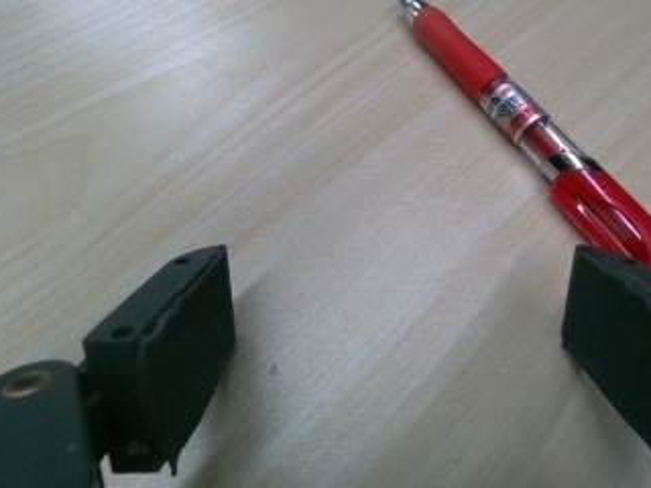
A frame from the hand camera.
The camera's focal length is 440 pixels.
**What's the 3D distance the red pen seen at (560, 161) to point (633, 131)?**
Around 0.037 metres

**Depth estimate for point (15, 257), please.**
Around 0.116 metres

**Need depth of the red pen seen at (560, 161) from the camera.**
Around 0.113 metres

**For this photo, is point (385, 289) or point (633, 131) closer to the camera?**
Point (385, 289)

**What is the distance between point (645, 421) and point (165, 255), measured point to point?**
Around 0.106 metres

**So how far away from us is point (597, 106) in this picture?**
Around 0.133 metres

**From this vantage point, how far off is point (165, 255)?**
Around 0.114 metres

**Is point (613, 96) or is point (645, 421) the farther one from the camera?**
Point (613, 96)

